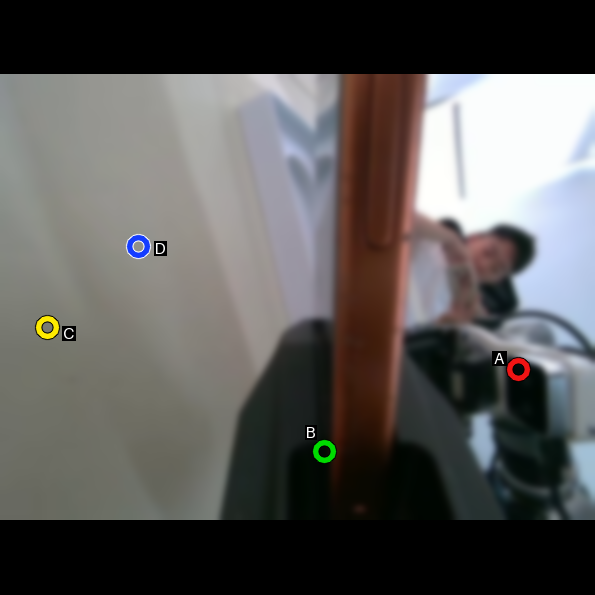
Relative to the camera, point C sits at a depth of 0.102 m.
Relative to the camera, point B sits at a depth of 0.059 m.
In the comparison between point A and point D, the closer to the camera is point D.
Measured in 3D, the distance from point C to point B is 0.088 m.
